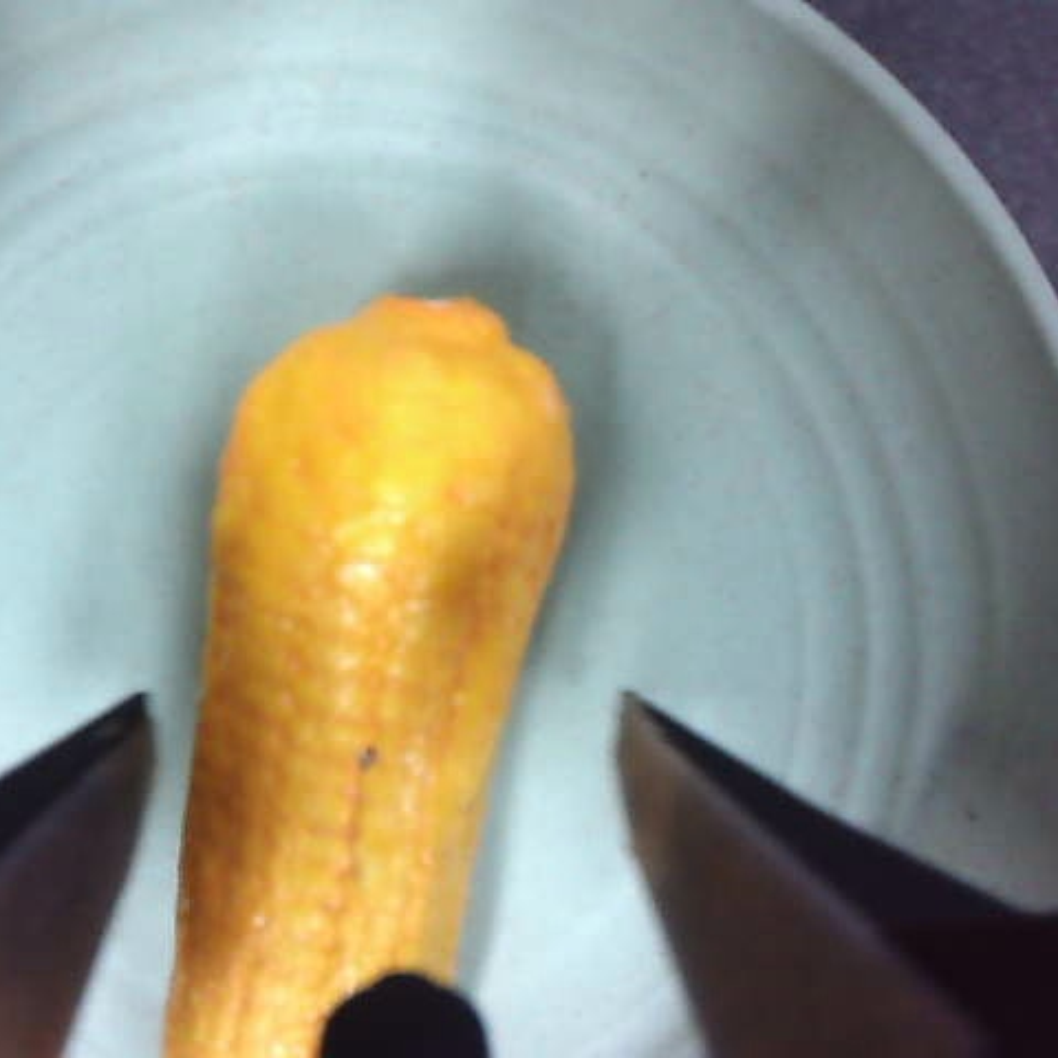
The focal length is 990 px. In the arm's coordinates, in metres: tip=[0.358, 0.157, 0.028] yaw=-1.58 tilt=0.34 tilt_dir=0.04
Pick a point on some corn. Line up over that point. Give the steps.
Corn: pixel (371, 686)
Going straight down, the gripper lands at: (387, 718)
Gap right in the picture ≈ -0.001 m
Gap up in the picture ≈ 0.008 m
Picture right, in the arm's axes = (cos(yaw), sin(yaw)) = (cos(-1.58), sin(-1.58)) = (-0.009, -1.000)
Picture up, in the arm's axes = (-sin(yaw), cos(yaw)) = (1.000, -0.009)
Move = gap right * picture right + gap up * picture up = -0.001 * (-0.009, -1.000) + 0.008 * (1.000, -0.009) = (0.008, 0.001) m
Target = tip + move = (0.358, 0.157) + (0.008, 0.001) = (0.366, 0.158) m
Length of the move = sqrt(0.008^2 + 0.001^2) = 0.008 m
Lined up before the move (within 0.02 m)? 0.008 < 0.02, so yes
